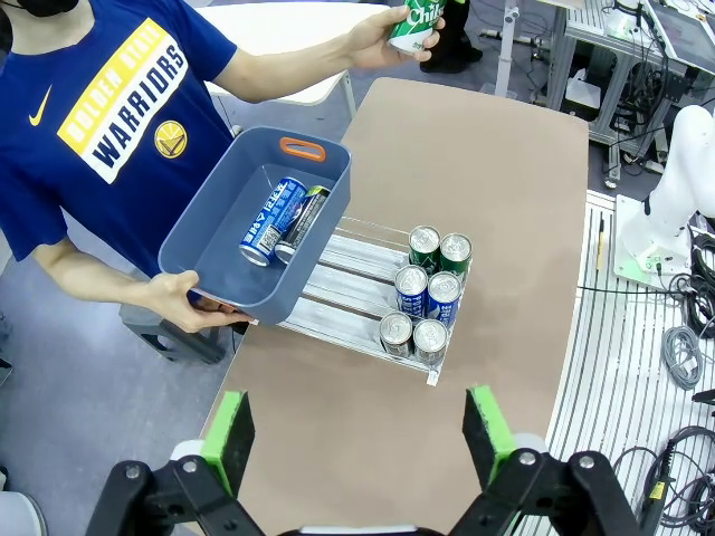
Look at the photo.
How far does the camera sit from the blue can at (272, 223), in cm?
It's about 55.4 centimeters away.
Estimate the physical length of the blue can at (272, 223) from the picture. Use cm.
About 13.6 centimeters.
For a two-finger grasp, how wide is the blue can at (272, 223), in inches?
Roughly 1.8 inches.
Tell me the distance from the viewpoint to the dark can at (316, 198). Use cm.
The depth is 58.3 centimeters.
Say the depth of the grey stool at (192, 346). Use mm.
Depth: 1537 millimeters.
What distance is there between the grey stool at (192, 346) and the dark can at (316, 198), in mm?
My estimate is 1211 millimeters.
